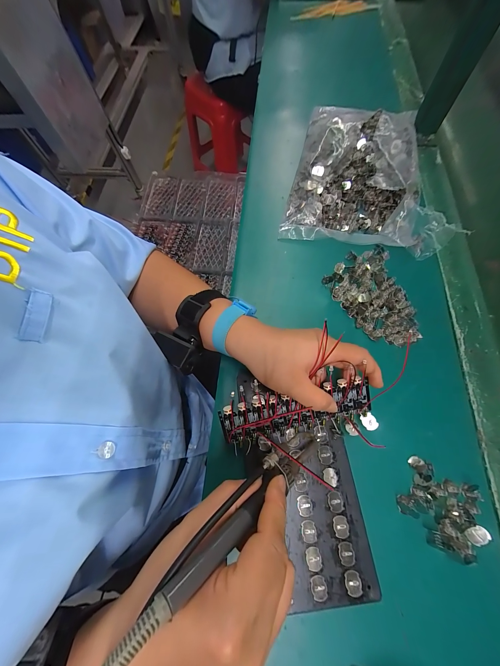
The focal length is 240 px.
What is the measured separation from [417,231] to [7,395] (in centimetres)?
47.8

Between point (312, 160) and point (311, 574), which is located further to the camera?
point (312, 160)

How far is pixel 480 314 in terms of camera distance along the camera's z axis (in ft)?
1.05

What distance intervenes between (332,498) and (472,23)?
62.5 centimetres

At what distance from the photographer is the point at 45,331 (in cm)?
16.1

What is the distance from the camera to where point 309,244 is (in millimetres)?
374

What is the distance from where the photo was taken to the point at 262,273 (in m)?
0.38

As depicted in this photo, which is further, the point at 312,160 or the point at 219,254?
the point at 219,254

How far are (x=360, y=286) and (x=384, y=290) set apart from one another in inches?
1.34

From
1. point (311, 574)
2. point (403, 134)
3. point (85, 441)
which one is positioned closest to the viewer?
point (85, 441)

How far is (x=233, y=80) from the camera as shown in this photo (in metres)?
0.97

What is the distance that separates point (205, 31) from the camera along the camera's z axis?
3.300 ft

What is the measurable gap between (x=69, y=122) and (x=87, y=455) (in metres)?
1.19

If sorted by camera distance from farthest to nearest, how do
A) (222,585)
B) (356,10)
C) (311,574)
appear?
(356,10) > (311,574) > (222,585)

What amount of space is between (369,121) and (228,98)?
104.5cm

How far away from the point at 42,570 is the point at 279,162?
58.4cm

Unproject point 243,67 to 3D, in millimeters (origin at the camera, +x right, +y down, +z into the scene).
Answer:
(-24, -1063, 964)

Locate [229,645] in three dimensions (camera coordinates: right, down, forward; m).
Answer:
(-0.010, 0.152, 0.118)

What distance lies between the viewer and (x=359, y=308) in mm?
329

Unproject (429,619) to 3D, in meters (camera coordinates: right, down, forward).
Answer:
(0.165, 0.264, 0.221)

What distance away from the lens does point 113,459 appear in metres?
0.18

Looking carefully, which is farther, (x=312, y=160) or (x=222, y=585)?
(x=312, y=160)

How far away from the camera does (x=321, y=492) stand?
0.25 m
